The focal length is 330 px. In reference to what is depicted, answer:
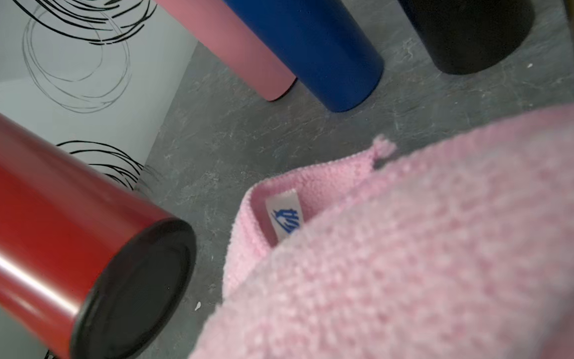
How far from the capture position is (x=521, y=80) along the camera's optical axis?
22.8cm

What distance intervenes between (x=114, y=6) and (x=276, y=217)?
0.783 m

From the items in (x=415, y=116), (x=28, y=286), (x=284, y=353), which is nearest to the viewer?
(x=284, y=353)

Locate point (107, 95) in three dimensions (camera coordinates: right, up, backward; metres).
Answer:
(-0.379, 0.163, -0.686)

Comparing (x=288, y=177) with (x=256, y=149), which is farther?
(x=256, y=149)

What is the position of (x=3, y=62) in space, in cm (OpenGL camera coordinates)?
(-50.6, 19.4, -57.3)

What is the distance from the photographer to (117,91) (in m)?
0.699

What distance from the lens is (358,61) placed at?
0.958ft

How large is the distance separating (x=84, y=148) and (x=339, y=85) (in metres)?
0.581

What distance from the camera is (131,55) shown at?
2.364 ft

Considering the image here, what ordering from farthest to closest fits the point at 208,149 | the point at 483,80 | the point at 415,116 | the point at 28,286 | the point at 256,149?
the point at 208,149
the point at 256,149
the point at 415,116
the point at 483,80
the point at 28,286

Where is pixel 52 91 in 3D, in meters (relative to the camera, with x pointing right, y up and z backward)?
(-0.452, 0.157, -0.622)

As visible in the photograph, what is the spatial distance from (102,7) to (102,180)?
709 millimetres

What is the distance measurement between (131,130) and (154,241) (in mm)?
682

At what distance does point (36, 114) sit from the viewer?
603mm

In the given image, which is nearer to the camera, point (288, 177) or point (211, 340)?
point (211, 340)

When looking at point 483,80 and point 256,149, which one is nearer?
point 483,80

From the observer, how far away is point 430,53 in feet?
0.867

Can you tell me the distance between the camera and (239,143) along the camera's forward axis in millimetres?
438

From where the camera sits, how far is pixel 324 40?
0.884 ft

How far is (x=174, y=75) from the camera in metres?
0.783

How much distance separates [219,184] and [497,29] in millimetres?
316

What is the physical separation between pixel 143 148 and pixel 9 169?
64.3 centimetres
